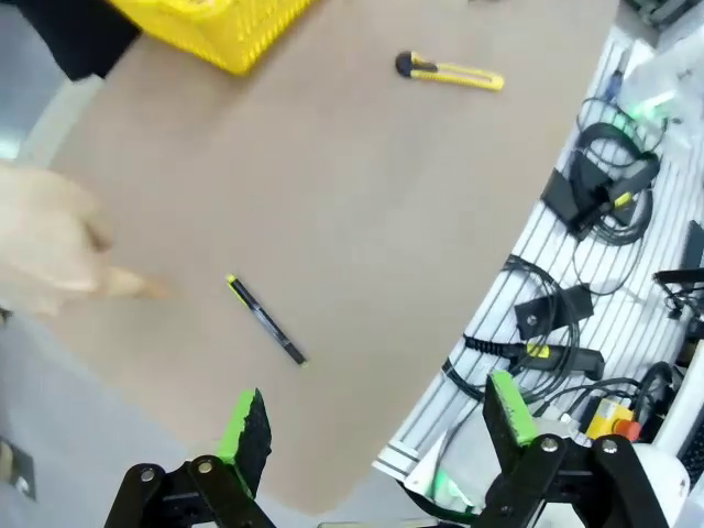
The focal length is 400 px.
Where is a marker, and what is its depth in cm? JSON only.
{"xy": [233, 281], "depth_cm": 43.5}
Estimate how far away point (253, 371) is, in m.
0.44
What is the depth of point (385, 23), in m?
0.47
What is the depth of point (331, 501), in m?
0.44
